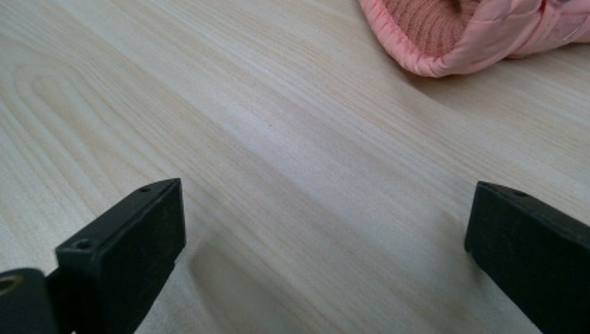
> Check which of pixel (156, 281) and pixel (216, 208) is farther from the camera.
Pixel (216, 208).
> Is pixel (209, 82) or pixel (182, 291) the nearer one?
Pixel (182, 291).
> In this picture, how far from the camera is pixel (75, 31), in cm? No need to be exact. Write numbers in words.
Fifteen centimetres.
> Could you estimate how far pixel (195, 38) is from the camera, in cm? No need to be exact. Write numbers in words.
Fifteen centimetres.
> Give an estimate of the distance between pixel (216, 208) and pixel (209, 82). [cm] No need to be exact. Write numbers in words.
Six centimetres.
